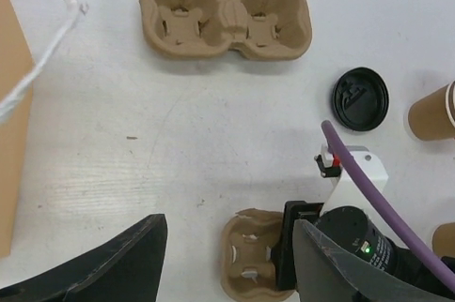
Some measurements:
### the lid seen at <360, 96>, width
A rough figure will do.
About 0.09 m

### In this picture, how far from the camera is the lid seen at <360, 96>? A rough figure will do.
About 0.54 m

